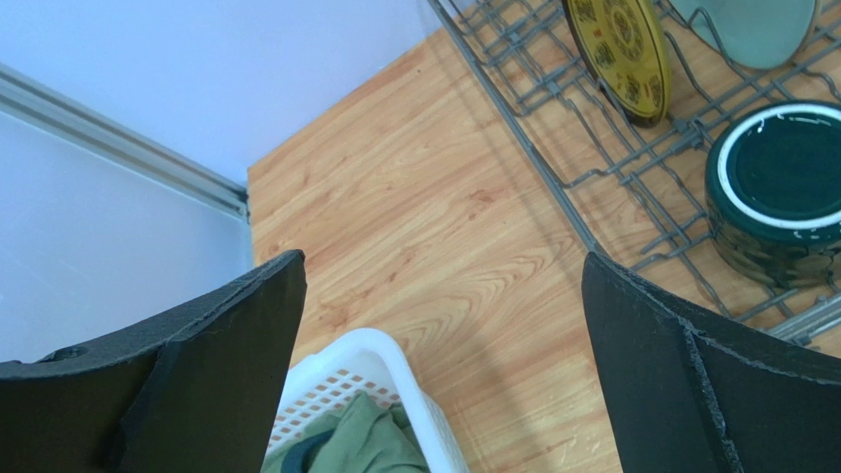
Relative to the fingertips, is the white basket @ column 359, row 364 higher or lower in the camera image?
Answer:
lower
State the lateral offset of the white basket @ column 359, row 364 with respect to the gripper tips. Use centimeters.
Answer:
5.9 centimeters to the left
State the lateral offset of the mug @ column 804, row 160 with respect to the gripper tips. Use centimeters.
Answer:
18.1 centimeters to the right
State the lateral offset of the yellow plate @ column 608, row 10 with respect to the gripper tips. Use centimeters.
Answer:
11.5 centimeters to the right
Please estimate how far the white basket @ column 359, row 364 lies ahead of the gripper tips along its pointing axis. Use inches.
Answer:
2.0 inches
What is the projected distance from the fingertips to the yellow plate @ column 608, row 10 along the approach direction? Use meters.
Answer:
0.250 meters
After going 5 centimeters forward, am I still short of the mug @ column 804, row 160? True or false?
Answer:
true
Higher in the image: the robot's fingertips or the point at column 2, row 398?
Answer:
the robot's fingertips
